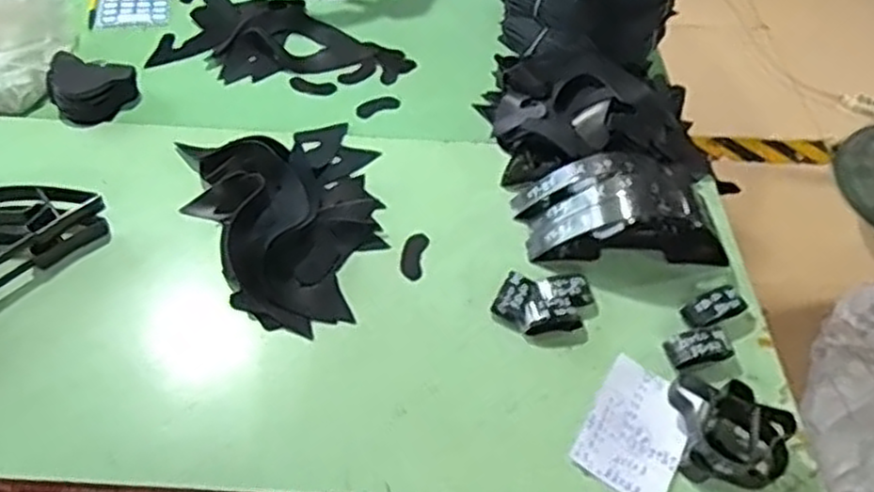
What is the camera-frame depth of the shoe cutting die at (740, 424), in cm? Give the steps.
Opposite edges: (685, 431), (797, 431)
Actual size across the line of sight ≈ 12.3 cm
Size in the image = 797 - 685 = 112 px
Focal length ≈ 740 px
Depth = focal length · actual size / size in the image = 740 · 12.3 / 112 = 81.3 cm
